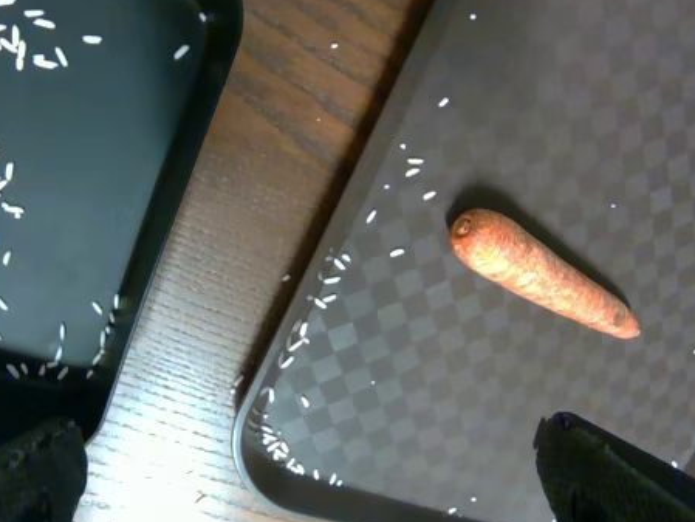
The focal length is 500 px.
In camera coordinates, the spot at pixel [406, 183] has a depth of 222 mm.
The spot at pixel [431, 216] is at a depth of 230 mm.
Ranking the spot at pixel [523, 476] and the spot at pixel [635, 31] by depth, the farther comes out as the spot at pixel [523, 476].
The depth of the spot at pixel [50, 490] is 79 mm.
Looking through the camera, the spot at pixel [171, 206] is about 191 mm away.
